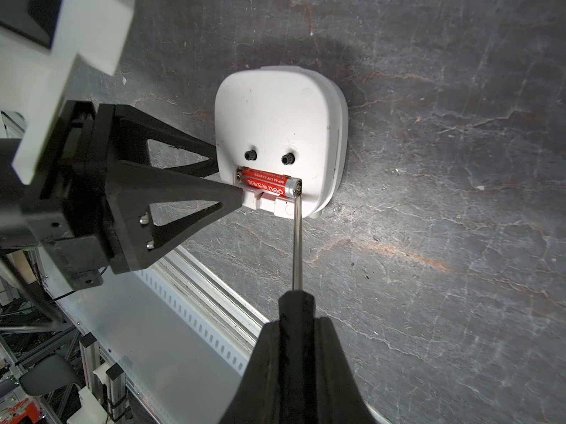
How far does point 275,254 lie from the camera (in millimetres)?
238

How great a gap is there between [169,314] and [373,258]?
35.3 cm

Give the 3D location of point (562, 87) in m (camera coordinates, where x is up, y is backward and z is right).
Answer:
(0.056, -0.105, 0.136)

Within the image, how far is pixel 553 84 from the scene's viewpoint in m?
0.11

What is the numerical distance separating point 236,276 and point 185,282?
4.25 inches

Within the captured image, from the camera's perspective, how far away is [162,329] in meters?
0.43

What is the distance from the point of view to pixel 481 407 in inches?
7.05

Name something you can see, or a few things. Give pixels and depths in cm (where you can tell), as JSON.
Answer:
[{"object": "red battery", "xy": [265, 179], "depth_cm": 17.3}, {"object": "slim screwdriver", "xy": [296, 238]}]

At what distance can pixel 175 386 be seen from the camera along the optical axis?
0.49 meters

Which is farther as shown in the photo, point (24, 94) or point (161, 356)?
point (161, 356)

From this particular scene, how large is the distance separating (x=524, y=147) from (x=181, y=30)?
0.862 ft

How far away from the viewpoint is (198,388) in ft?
1.44

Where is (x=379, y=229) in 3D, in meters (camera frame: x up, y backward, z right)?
(-0.012, -0.175, 0.073)

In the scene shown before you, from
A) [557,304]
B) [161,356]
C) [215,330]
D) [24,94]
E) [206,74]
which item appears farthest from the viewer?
[161,356]

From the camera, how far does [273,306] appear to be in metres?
0.27

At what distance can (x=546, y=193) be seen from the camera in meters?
0.12

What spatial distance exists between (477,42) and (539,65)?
0.03m

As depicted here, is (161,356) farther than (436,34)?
Yes
